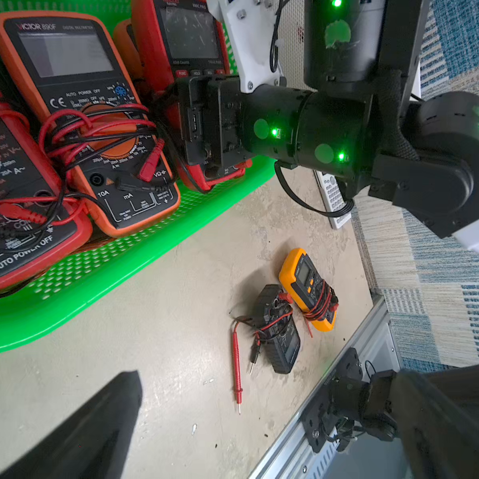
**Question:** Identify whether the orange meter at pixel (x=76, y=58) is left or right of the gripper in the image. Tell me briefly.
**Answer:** Pretty sure it's left.

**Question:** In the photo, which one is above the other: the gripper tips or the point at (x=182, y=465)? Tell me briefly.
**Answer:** In the photo, the gripper tips are above the point at (x=182, y=465).

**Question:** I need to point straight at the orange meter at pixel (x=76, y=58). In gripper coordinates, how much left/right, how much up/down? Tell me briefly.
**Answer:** Go 0.151 m to the left and 0.108 m up.

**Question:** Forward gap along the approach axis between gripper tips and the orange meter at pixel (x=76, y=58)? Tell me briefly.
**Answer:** 0.184 m in the pointing direction.

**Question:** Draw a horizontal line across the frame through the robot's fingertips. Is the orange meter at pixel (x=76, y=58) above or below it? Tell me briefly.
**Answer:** In the frame, the orange meter at pixel (x=76, y=58) is above the robot's fingertips.

